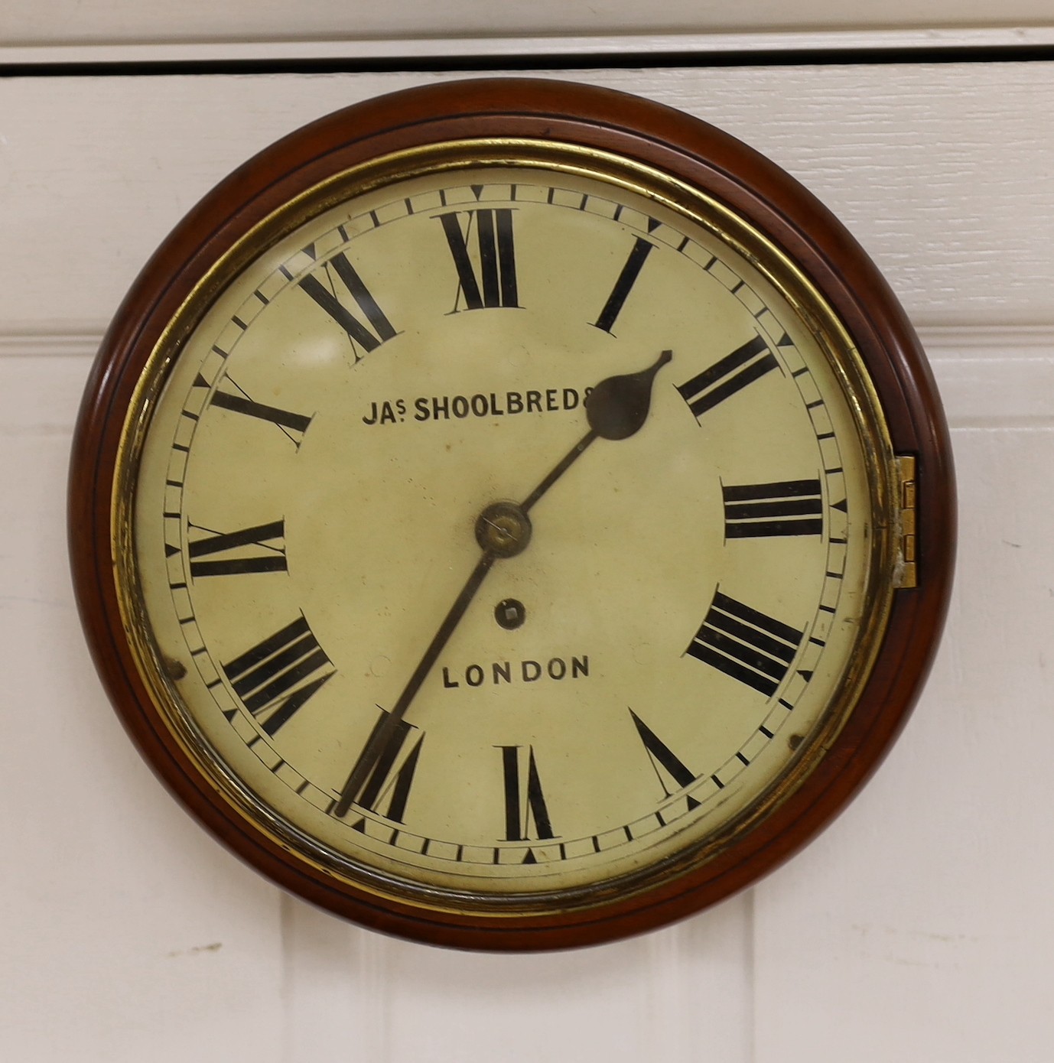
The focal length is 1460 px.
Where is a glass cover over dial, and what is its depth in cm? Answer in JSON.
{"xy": [504, 528], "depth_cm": 63.0}
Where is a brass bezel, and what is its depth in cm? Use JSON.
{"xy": [626, 180], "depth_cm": 61.4}
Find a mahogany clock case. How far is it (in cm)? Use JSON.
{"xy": [688, 168], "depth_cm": 61.3}
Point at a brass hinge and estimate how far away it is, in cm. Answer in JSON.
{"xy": [906, 523], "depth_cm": 61.1}
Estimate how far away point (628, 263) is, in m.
0.618
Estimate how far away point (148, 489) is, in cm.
62.7
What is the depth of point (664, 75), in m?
0.675
